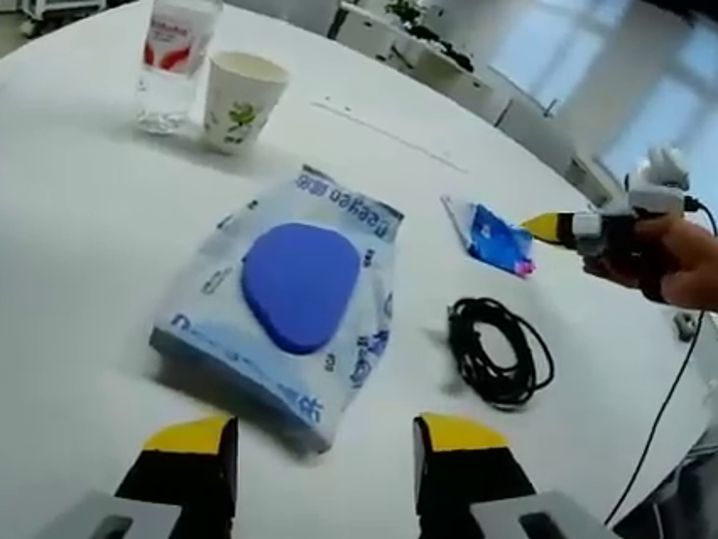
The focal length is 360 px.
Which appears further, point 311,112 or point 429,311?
point 311,112

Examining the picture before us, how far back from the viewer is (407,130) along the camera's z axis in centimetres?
57.6

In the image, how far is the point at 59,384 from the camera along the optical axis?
11.8 centimetres

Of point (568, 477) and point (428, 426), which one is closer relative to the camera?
point (428, 426)

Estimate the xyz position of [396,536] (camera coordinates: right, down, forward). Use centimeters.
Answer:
(2.4, 14.4, 15.3)

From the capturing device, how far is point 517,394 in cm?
26.6

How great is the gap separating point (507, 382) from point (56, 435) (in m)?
0.301

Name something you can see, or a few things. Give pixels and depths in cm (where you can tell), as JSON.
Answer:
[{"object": "black cable", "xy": [499, 352]}, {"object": "water bottle", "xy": [174, 44]}, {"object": "wipes pack", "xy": [286, 298], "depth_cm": 20.8}]

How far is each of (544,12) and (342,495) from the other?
463.2 centimetres

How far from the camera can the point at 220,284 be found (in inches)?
7.52

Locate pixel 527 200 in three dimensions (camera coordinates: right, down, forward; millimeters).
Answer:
(362, -144, 692)

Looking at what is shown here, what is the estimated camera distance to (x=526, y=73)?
3115mm

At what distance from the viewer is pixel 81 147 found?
0.210 metres

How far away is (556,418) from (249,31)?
855 mm

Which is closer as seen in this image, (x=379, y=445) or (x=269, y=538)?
(x=269, y=538)

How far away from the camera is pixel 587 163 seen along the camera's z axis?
238.2 centimetres

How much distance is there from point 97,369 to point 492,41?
4.934 metres

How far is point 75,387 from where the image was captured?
0.122m
